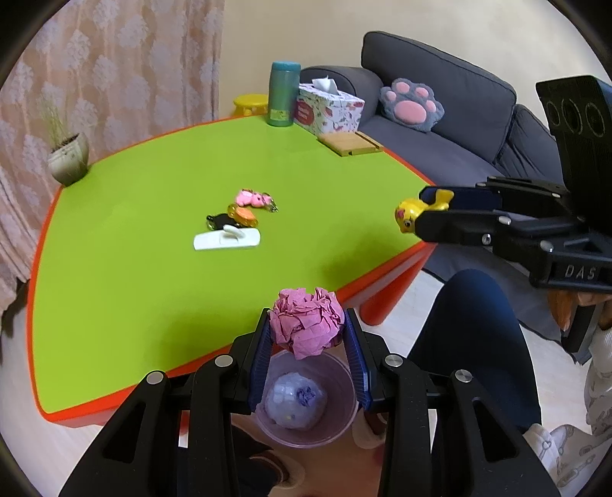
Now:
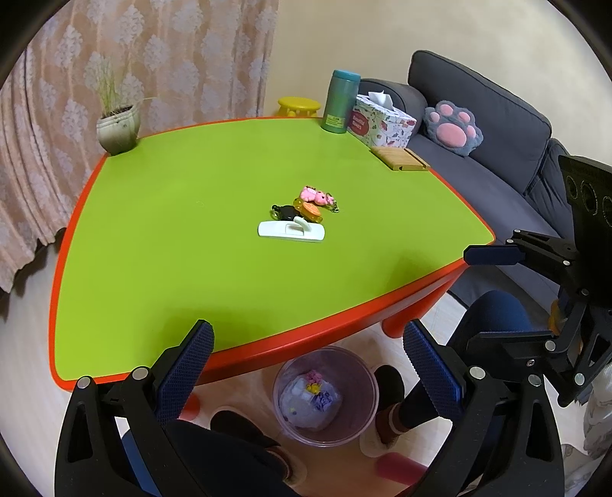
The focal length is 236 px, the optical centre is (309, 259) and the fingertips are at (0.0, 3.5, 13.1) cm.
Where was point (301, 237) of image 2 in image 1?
[236, 245]
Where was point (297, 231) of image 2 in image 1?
[231, 240]
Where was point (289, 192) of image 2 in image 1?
[227, 198]
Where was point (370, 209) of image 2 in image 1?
[312, 202]
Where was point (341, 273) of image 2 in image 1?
[278, 276]
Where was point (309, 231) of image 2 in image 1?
[242, 237]
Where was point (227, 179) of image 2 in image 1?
[167, 195]
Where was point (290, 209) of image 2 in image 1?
[224, 217]
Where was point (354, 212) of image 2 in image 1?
[295, 208]
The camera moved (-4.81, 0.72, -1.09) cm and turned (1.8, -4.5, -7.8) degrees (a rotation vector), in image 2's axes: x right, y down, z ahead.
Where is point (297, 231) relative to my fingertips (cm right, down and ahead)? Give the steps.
In image 1: (231, 240)
Lens distortion: too large to triangulate
Depth: about 26.2 cm
Right of the camera = (x - centre x) * depth / focal length = (297 - 309) * 26.2 / 236 = -1.3 cm
Down from the camera = (y - centre y) * depth / focal length = (231 - 259) * 26.2 / 236 = -3.1 cm
Offset = (right, down, depth) - fingertips = (-1.3, -3.1, 26.2) - (0.0, 3.5, 13.1) = (-1.3, -6.6, 13.1) cm
Would the fingertips close on that exact spot? no
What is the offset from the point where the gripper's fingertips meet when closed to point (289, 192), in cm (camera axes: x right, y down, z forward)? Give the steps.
In image 1: (227, 198)
Lens distortion: too large to triangulate
Depth: about 31.6 cm
Right of the camera: about -2.7 cm
Down from the camera: about -9.2 cm
Offset = (right, down, depth) - fingertips = (-2.7, -9.2, 31.6) - (0.0, 3.5, 13.1) = (-2.7, -12.7, 18.5) cm
Would the fingertips close on that exact spot? no
